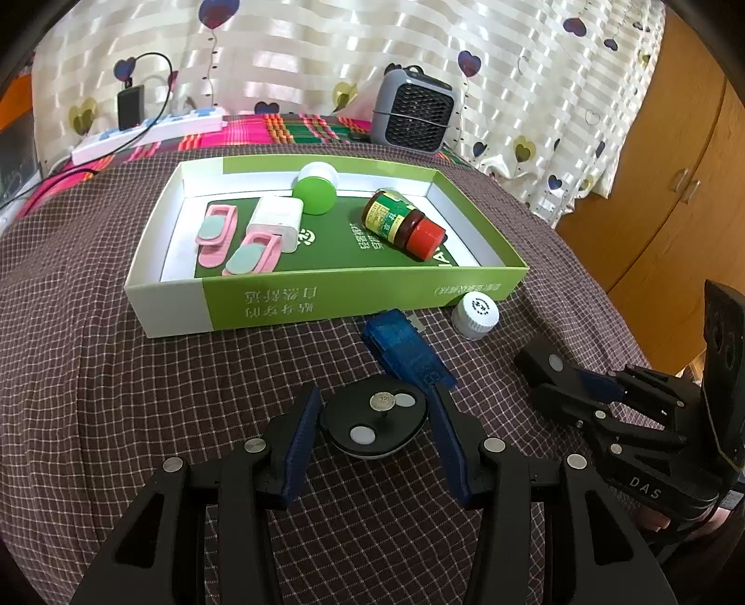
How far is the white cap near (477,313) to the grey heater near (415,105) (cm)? My estimate is 32cm.
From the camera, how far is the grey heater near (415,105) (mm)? I'd estimate 310mm.
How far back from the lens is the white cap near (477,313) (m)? Roughly 0.16m from the viewpoint.
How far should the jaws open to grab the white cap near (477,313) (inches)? My estimate is 1in.
